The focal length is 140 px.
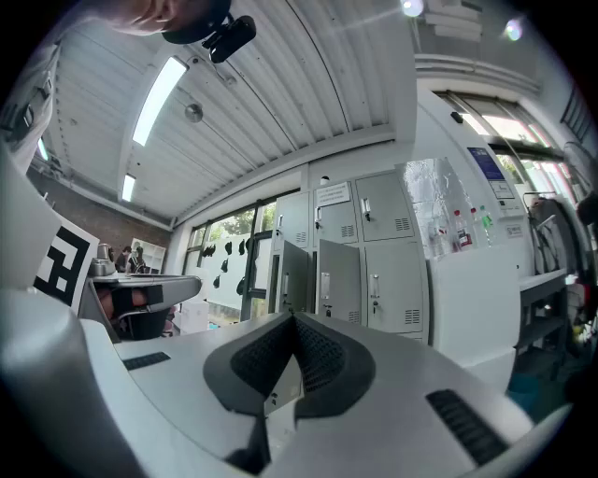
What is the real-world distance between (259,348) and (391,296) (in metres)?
0.695

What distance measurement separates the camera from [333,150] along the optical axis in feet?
5.080

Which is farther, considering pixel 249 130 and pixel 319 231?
pixel 249 130

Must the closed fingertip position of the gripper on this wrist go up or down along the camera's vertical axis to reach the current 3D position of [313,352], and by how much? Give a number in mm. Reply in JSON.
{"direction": "down", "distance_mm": 19}

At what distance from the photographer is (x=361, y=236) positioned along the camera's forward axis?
72.0 centimetres

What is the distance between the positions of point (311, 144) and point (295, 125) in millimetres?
330

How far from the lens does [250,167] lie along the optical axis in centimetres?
205.5

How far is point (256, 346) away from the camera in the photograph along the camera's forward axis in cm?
6.7

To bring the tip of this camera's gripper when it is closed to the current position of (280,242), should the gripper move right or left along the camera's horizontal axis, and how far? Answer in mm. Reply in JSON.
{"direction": "left", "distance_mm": 101}

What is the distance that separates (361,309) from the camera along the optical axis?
1.985 ft

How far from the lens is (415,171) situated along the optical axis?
0.701 meters

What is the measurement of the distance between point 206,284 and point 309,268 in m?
1.729

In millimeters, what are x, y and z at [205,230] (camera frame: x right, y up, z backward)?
(-2237, 291, -3121)

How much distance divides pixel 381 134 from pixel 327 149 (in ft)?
2.187

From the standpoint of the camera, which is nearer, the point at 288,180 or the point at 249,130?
the point at 249,130

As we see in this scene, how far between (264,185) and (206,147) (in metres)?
1.027

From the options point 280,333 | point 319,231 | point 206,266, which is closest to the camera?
point 280,333

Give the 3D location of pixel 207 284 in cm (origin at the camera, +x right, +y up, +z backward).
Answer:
(-127.0, -60.7, -179.9)

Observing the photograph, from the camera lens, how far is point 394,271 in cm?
58.5

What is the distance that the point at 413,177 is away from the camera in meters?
0.687

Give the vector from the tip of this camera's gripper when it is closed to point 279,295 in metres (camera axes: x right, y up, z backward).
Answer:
(-0.062, -0.169, -0.457)

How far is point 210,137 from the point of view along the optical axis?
1457 millimetres

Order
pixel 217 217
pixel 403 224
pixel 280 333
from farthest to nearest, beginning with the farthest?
pixel 217 217, pixel 403 224, pixel 280 333

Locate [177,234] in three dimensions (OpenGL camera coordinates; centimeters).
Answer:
(-347.5, 21.2, -345.1)

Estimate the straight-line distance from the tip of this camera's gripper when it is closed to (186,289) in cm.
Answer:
10.5

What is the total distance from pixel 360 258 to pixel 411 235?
28.7cm

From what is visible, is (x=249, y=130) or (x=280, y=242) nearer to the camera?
(x=280, y=242)
